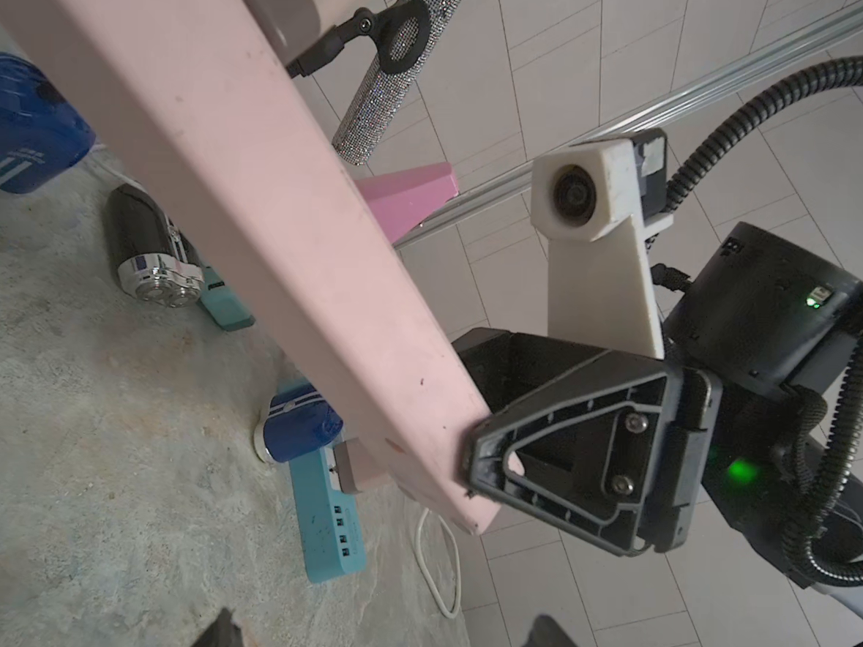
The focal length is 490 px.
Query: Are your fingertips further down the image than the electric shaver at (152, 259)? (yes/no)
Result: yes
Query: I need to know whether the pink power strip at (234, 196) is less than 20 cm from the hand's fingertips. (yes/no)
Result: yes
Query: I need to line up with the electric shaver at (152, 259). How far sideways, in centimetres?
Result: 14.0 cm to the left
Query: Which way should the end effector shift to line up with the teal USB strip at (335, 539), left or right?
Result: left
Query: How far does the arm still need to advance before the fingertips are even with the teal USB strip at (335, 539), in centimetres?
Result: approx. 22.0 cm
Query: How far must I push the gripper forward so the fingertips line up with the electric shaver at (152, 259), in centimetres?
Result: approx. 22.6 cm
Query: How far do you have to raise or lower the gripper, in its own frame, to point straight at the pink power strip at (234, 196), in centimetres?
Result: 7.0 cm up
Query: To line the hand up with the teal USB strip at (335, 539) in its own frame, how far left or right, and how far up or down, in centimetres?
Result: 3.9 cm to the left and 20.7 cm down
